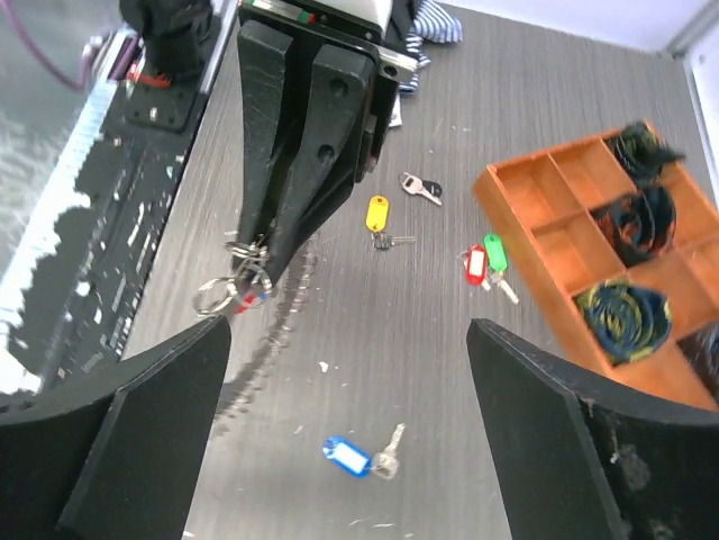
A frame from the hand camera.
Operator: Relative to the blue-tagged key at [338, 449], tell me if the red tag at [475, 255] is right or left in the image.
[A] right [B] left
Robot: [A]
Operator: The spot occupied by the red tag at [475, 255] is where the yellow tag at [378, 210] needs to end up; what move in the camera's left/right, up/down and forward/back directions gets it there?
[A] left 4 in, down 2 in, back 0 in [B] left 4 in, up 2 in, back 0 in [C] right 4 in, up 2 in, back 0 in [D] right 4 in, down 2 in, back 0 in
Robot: [D]
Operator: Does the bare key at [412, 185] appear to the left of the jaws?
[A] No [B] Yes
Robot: [A]
